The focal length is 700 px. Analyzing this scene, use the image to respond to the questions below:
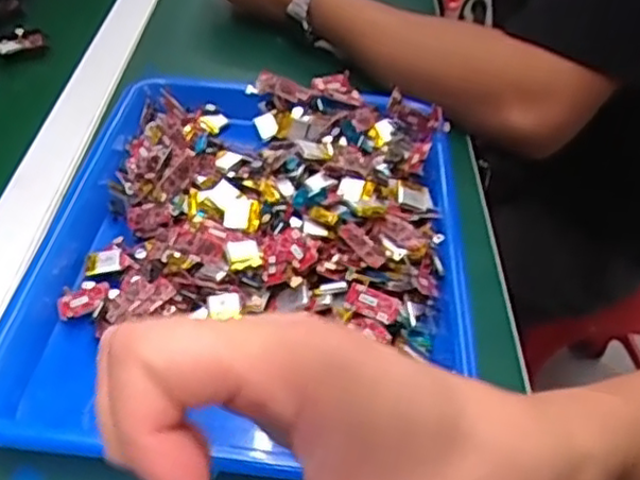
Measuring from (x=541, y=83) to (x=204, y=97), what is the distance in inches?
9.91

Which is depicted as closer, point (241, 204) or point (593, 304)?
point (241, 204)

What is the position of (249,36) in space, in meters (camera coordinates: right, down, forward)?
(-0.070, -0.203, 0.694)

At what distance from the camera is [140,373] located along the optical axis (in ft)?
0.532

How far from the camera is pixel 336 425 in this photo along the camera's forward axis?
0.169 metres

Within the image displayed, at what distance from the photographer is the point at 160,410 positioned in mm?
163

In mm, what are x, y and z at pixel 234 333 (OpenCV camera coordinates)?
(-21, 23, 169)

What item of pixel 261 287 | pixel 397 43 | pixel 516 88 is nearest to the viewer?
pixel 261 287

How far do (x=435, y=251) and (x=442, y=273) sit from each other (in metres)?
0.013

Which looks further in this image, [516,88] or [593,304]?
[593,304]

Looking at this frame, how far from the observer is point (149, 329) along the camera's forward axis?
0.166 meters

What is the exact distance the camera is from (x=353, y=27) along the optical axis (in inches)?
24.25

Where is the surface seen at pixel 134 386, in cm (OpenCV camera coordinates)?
(-4.3, 3.4, 16.2)

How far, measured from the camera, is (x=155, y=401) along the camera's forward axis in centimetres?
16.2

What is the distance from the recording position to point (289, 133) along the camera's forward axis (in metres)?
0.532

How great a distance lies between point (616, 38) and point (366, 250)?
31.5cm

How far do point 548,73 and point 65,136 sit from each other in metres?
0.361

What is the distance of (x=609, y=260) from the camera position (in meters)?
0.796

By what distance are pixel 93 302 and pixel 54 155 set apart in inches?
6.74

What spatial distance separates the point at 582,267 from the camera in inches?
31.11

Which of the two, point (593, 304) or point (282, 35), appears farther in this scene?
point (593, 304)

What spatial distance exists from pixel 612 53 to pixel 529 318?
1.039 ft

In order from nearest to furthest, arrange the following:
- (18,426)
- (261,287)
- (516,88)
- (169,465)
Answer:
(169,465)
(18,426)
(261,287)
(516,88)
